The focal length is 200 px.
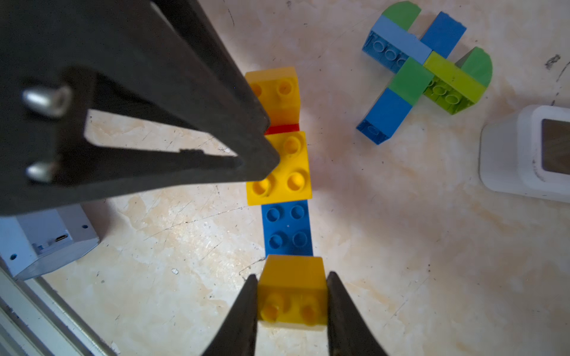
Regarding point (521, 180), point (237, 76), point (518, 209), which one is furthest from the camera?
point (518, 209)

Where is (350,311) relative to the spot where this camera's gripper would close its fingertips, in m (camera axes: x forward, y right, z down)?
(-0.023, 0.022, -0.005)

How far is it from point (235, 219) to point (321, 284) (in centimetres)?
15.8

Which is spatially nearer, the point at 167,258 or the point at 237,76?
the point at 237,76

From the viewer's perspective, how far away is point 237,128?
0.062 meters

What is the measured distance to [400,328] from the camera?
21.3 cm

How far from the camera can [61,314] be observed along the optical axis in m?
0.227

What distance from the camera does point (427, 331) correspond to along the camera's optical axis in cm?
21.1

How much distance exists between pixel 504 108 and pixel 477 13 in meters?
0.112

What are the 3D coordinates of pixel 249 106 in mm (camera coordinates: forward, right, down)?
(92, -17, -30)

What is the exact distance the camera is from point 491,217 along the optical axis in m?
0.218

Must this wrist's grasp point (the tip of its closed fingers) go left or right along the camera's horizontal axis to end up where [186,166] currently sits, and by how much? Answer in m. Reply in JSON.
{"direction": "left", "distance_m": 0.036}

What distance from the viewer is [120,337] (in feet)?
0.732

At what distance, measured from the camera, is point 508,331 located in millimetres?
208

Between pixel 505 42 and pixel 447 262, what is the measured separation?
0.818 feet

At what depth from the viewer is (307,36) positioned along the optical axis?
9.61 inches

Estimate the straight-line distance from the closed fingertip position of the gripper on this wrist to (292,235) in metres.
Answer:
0.032

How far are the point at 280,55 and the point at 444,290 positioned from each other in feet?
1.016

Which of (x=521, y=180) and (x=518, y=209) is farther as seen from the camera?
(x=518, y=209)

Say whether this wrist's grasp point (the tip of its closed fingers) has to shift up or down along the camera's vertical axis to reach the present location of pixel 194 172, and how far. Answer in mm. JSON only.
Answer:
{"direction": "up", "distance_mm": 51}

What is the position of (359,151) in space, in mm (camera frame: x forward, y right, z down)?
(230, 83, -25)

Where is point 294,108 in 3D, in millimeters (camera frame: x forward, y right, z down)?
(110, 4, -34)

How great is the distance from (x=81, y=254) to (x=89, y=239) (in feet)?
0.110

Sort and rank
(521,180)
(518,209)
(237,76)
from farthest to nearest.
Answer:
(518,209) → (521,180) → (237,76)

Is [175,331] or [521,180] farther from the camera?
[175,331]

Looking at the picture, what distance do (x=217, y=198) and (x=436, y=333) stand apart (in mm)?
274

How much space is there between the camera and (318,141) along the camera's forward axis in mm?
233
